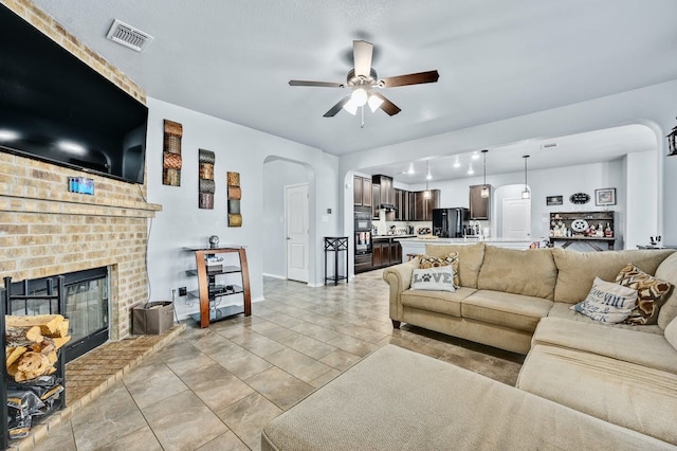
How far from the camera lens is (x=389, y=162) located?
16.8 ft

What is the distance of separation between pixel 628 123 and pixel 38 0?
5.29m

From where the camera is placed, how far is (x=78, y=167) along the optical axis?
7.18 feet

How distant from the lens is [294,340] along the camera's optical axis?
116 inches

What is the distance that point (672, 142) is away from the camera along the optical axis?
2.39 m

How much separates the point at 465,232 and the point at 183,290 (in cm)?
744

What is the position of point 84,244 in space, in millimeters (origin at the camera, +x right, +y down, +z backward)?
(-2095, 152, -2381)

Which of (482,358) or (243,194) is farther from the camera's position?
(243,194)

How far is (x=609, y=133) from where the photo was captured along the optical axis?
468 cm

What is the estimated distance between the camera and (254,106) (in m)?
3.47

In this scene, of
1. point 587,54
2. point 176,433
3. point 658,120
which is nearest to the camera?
point 176,433

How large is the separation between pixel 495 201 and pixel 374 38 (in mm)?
7503

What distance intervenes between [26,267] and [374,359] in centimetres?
233

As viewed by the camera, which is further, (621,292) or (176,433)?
(621,292)

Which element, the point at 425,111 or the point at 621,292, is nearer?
the point at 621,292

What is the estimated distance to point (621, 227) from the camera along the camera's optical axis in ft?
20.6

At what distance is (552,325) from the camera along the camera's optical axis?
6.84 feet

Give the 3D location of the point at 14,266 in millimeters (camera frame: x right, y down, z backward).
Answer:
(-2061, 259, -1838)

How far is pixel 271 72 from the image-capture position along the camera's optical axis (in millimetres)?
2697

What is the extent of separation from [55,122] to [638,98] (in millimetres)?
5273

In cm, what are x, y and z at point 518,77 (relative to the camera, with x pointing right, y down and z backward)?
(175, -143, -280)

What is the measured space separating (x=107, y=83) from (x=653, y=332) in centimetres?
445

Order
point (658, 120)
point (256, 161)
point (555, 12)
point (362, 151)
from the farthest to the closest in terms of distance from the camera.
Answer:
point (362, 151)
point (256, 161)
point (658, 120)
point (555, 12)
